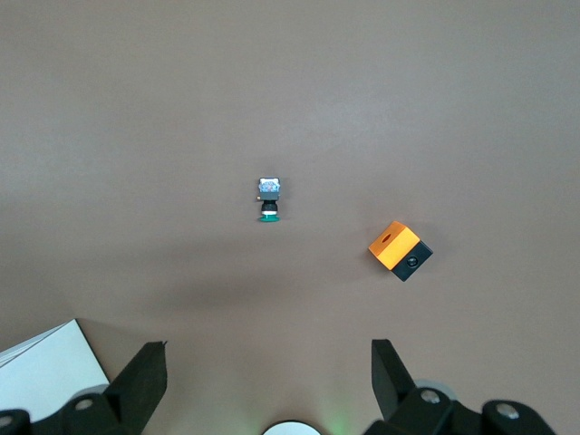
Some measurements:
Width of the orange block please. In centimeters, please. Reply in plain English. I'd say 7.2 centimetres.
